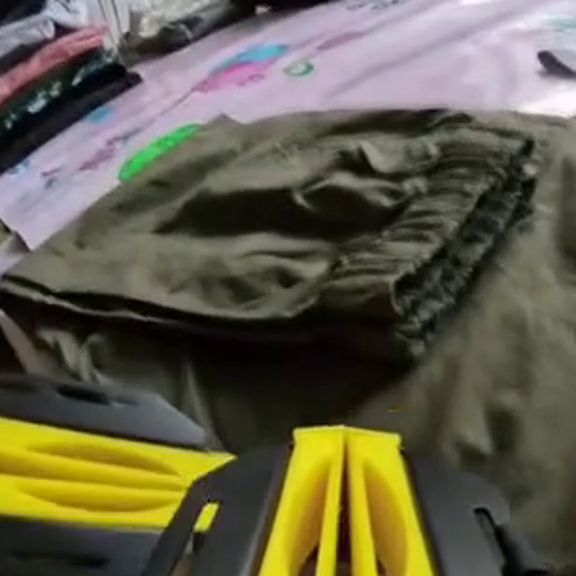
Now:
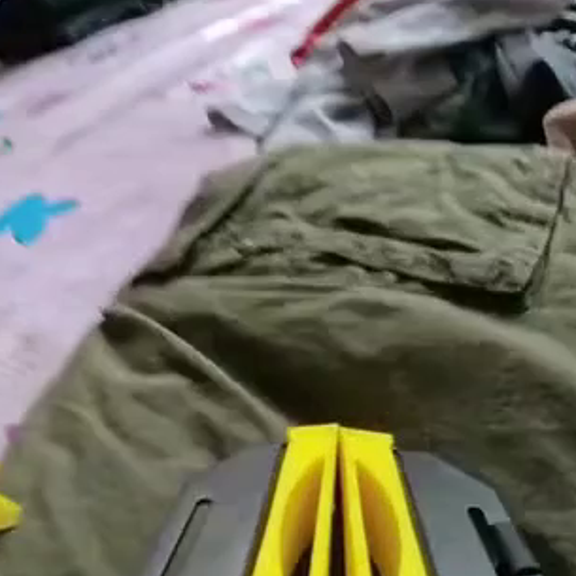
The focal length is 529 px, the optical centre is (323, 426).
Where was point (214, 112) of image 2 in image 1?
[546, 56]
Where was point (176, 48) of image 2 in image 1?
[468, 1]
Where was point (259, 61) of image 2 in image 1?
[568, 19]
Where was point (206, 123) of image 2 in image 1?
[538, 65]
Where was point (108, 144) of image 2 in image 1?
[425, 75]
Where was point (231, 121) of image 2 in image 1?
[566, 66]
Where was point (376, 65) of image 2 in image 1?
out of view
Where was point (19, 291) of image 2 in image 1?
hidden
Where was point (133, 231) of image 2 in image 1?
hidden
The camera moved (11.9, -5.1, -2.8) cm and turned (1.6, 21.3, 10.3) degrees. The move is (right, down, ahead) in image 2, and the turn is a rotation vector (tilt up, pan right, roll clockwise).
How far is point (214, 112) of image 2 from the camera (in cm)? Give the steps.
In image 1: (546, 56)
Lens distortion: too large to triangulate
Depth ≈ 60.4 cm
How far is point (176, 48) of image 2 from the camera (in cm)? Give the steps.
In image 1: (468, 1)
Lens distortion: too large to triangulate
Depth ≈ 92.1 cm
